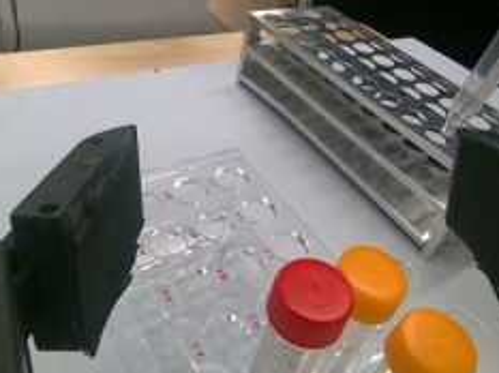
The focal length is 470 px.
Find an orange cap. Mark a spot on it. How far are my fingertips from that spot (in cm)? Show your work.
Where the fingertips would meet: at (290, 158), depth ≈ 11.2 cm
Orange cap: at (373, 271), depth ≈ 13.2 cm
Forward = object depth - fingertip depth = 13.2 - 11.2 = 2.0 cm
Right of the fingertips ≈ 2.6 cm
Down from the fingertips ≈ 3.2 cm
Straight-line distance = √(forward² + right² + down²) = √(2.0² + 2.6² + 3.2²) = 4.6 cm
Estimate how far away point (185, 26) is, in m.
2.24
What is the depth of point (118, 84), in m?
0.42
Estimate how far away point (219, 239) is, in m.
0.20
